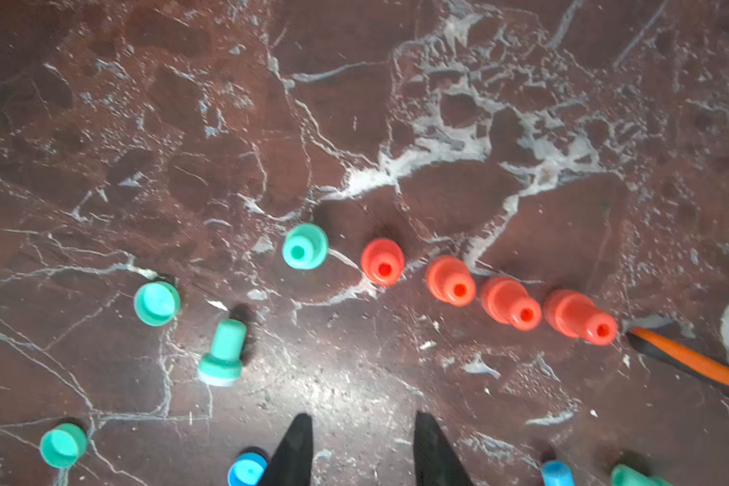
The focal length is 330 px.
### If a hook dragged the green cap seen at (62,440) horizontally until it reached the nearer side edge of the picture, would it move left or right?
left

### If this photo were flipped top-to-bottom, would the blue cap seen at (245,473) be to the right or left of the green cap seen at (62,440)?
right

